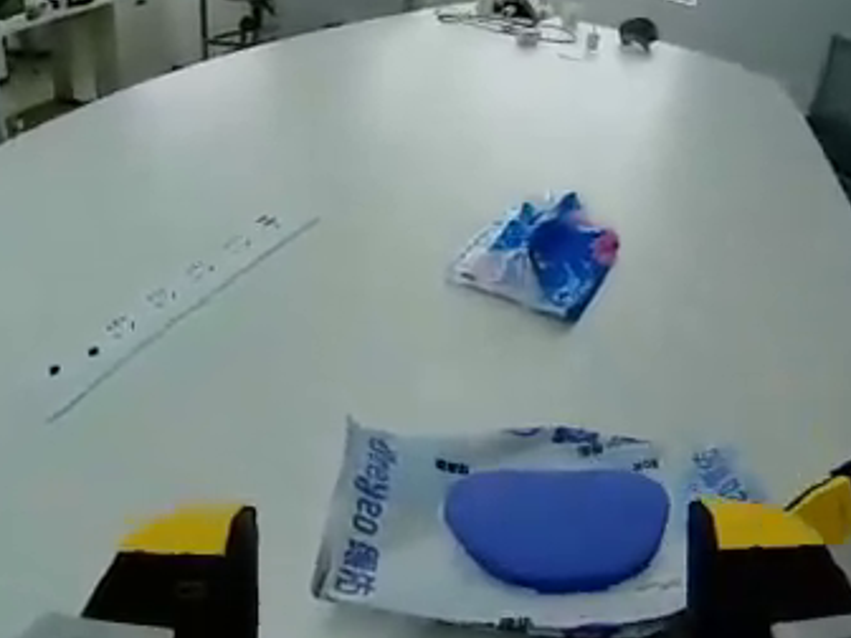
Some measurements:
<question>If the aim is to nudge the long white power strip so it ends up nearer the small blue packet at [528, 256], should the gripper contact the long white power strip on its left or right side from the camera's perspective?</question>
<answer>left</answer>
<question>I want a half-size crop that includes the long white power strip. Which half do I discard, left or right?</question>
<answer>right</answer>
